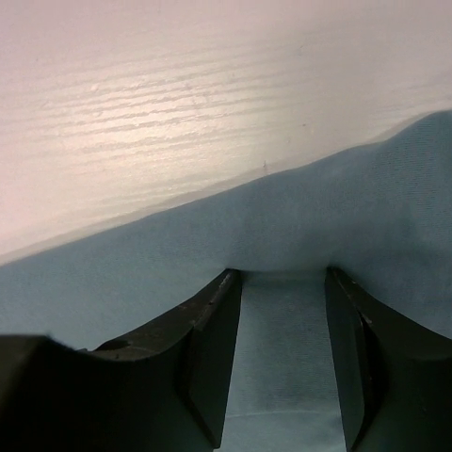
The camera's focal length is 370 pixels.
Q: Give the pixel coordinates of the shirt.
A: (x=408, y=207)
